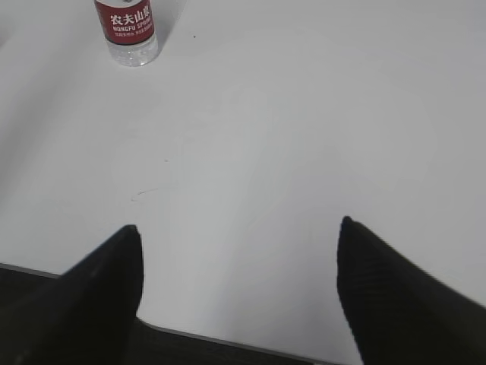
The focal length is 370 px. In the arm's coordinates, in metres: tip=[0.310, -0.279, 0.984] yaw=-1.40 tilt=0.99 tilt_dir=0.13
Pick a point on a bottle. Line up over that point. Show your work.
Bottle: at (129, 30)
Where the gripper would land: (223, 342)
Offset right in the picture ≈ -0.117 m
Offset up in the picture ≈ 0.345 m
Picture right, in the arm's axes = (cos(yaw), sin(yaw)) = (cos(-1.40), sin(-1.40)) = (0.170, -0.985)
Picture up, in the arm's axes = (-sin(yaw), cos(yaw)) = (0.985, 0.170)
Move = offset right · picture right + offset up · picture up = -0.117 · (0.170, -0.985) + 0.345 · (0.985, 0.170) = (0.320, 0.174) m
New position = tip + move = (0.310, -0.279) + (0.320, 0.174) = (0.630, -0.105) m
Distance to move = √(0.320² + 0.174²) = 0.364 m
Lined up before the move (within 0.02 m)? 0.364 ≥ 0.02, so no
